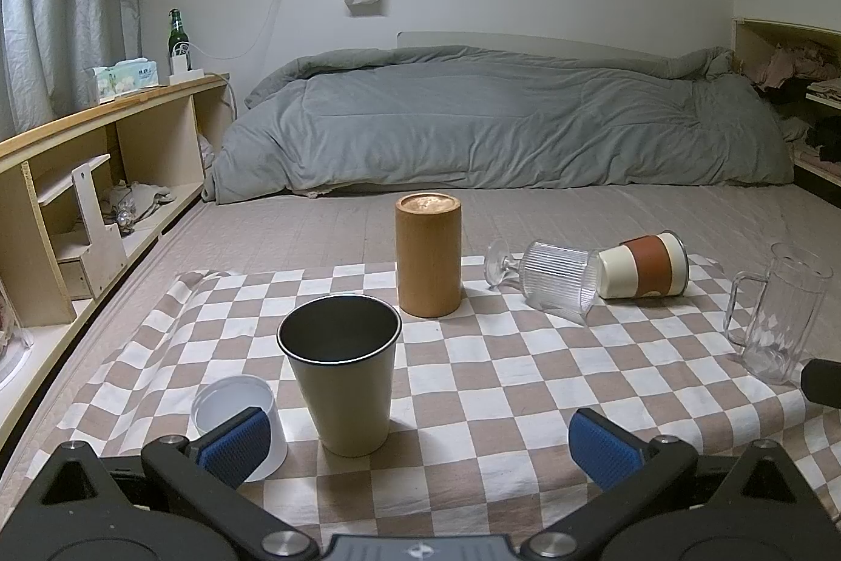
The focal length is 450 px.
With x increasing rightward in the image, would sorting the list [the green bottle at (179, 50), the grey metal cup at (337, 343)] by descending x leave it unchanged?
no
If the small white cup at (230, 395)'s image x-coordinate (increasing rightward) were mistakenly reported using the tan cylinder at (428, 217)'s, would the value be too small or too large?
too large
With the gripper at the image centre, which of its sides is more likely to bump the green bottle at (179, 50), left or right?
left
If this photo were mirrored horizontally, would the small white cup at (230, 395) appear to the right or left of the tan cylinder at (428, 217)?
right
